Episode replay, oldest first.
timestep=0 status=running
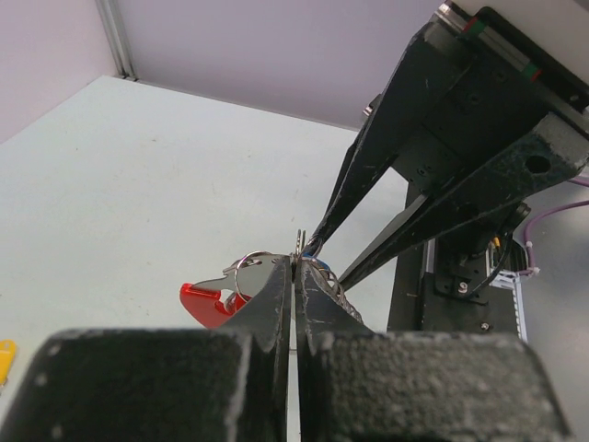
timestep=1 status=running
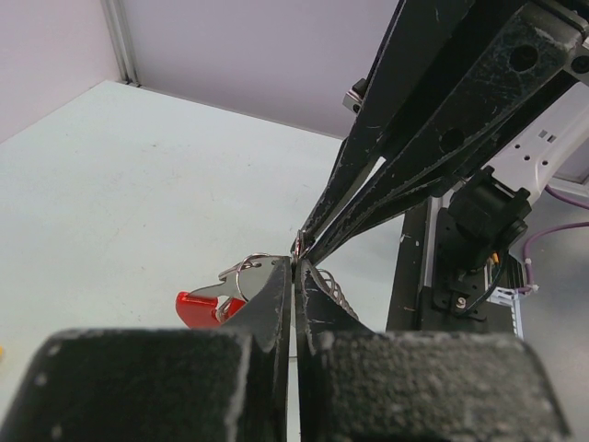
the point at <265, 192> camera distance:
60.0 cm
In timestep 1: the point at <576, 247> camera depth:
57.8 cm
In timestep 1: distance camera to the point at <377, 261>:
52.8 cm
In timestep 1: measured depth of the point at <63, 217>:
52.0 cm
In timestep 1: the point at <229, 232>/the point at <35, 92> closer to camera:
the point at <229, 232>
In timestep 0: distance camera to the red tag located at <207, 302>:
18.8 cm
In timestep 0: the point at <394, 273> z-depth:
51.0 cm
